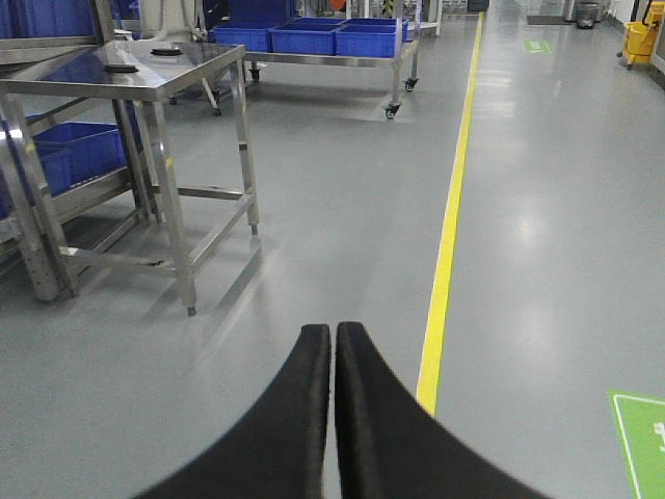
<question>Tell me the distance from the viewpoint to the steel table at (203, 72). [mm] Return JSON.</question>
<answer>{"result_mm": 1549}</answer>
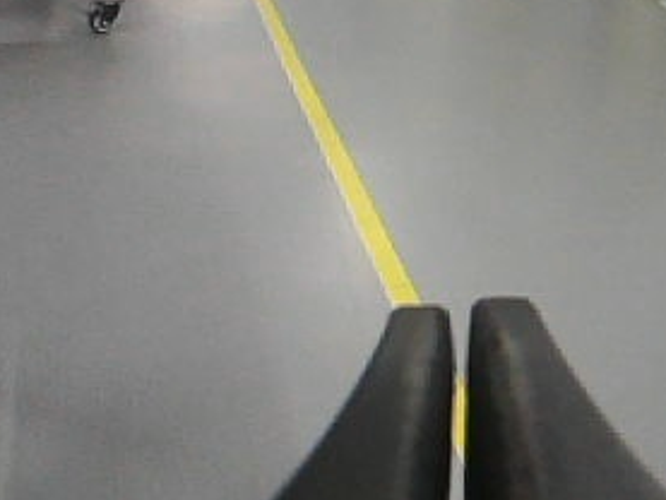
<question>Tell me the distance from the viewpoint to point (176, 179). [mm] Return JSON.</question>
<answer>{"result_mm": 2572}</answer>
